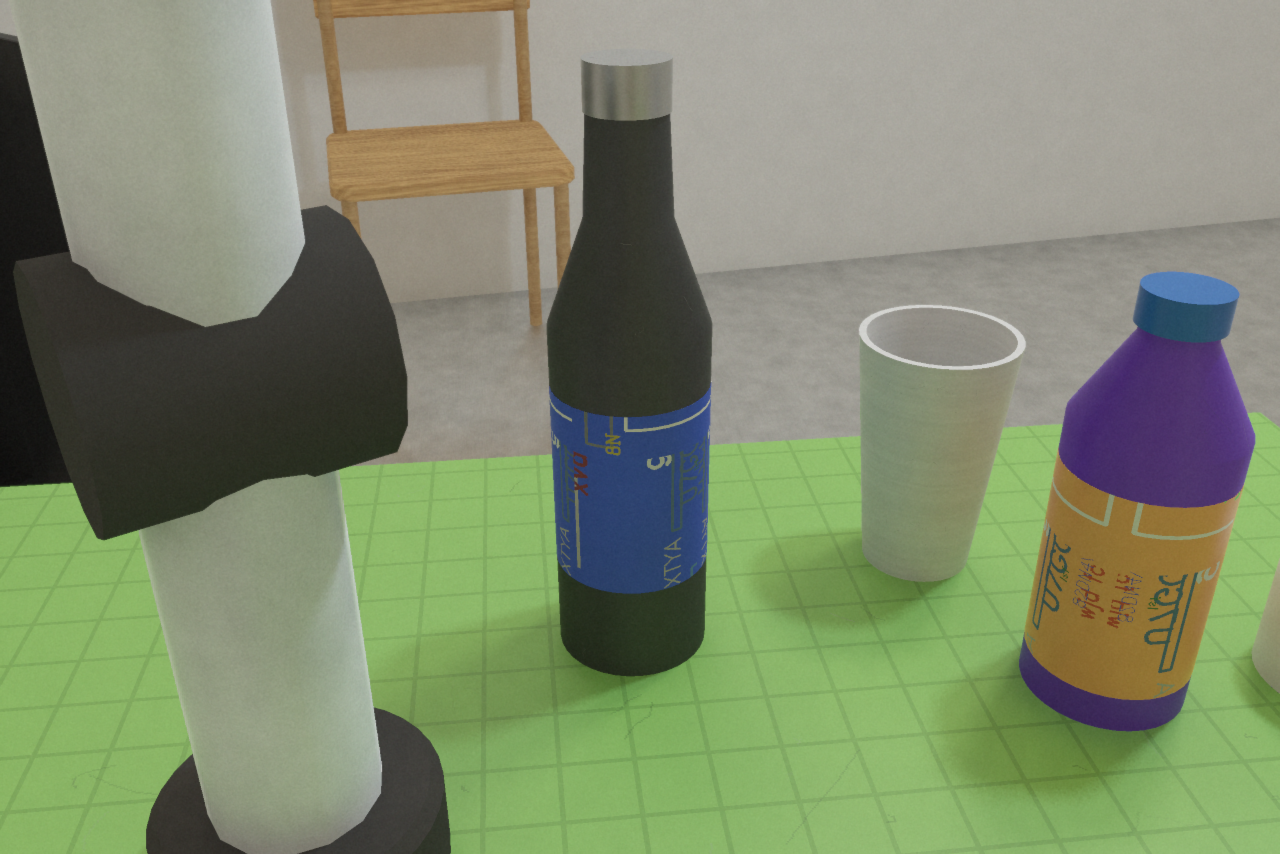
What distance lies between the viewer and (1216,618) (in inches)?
19.27

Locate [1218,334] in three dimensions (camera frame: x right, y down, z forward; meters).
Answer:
(0.186, -0.030, 0.374)

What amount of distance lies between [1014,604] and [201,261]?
1.220ft

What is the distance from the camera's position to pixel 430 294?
9.145ft

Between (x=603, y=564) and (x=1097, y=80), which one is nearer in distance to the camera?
(x=603, y=564)

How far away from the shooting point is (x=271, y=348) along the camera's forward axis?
266 mm

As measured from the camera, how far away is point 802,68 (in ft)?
9.068

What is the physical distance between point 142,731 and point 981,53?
2830mm

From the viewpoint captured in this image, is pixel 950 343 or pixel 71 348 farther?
pixel 950 343

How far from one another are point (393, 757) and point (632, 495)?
121 millimetres

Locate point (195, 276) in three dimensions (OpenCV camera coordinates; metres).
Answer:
(-0.097, -0.033, 0.255)

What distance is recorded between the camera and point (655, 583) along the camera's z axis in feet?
1.442

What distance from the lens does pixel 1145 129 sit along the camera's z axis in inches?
121.02

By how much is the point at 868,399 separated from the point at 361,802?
25.9 centimetres

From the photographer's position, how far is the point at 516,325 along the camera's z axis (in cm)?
264.8

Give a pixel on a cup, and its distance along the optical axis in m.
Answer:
(930, 432), 0.472 m

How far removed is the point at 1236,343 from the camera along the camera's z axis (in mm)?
2537

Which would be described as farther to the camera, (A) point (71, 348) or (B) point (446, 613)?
(B) point (446, 613)
